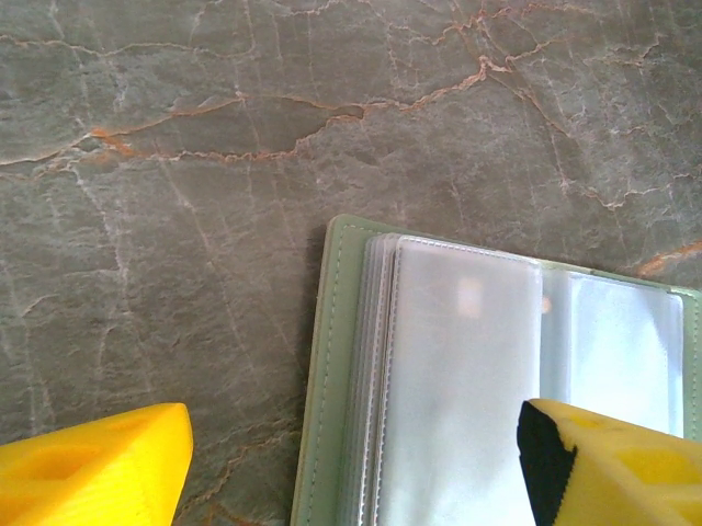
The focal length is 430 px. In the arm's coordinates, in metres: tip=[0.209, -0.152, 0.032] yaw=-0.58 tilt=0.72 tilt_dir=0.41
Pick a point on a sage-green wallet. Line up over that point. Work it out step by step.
Sage-green wallet: at (315, 506)
Where the gripper would land: (322, 409)
Error right in the picture ≈ -0.002 m
Error up in the picture ≈ -0.024 m
Picture right, in the arm's axes = (cos(yaw), sin(yaw)) = (cos(-0.58), sin(-0.58)) = (0.836, -0.548)
Picture up, in the arm's axes = (-sin(yaw), cos(yaw)) = (0.548, 0.836)
Move = error right × picture right + error up × picture up = -0.002 × (0.836, -0.548) + (-0.024) × (0.548, 0.836) = (-0.015, -0.019) m
Target = tip + move = (0.209, -0.152) + (-0.015, -0.019) = (0.194, -0.171) m
Length of the move = √((-0.015)² + (-0.019)²) = 0.024 m
Lined up to begin with (within 0.02 m)? 0.024 ≥ 0.02, so no
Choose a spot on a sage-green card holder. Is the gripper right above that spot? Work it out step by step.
Sage-green card holder: at (572, 285)
Where the gripper would land: (322, 409)
Error right in the picture ≈ 0.086 m
Error up in the picture ≈ 0.033 m
Picture right, in the arm's axes = (cos(yaw), sin(yaw)) = (cos(-0.58), sin(-0.58)) = (0.836, -0.548)
Picture up, in the arm's axes = (-sin(yaw), cos(yaw)) = (0.548, 0.836)
Move = error right × picture right + error up × picture up = 0.086 × (0.836, -0.548) + 0.033 × (0.548, 0.836) = (0.090, -0.020) m
Target = tip + move = (0.209, -0.152) + (0.090, -0.020) = (0.299, -0.172) m
Length of the move = √(0.090² + (-0.020)²) = 0.092 m
Lined up (within 0.02 m)? 0.092 ≥ 0.02, so no
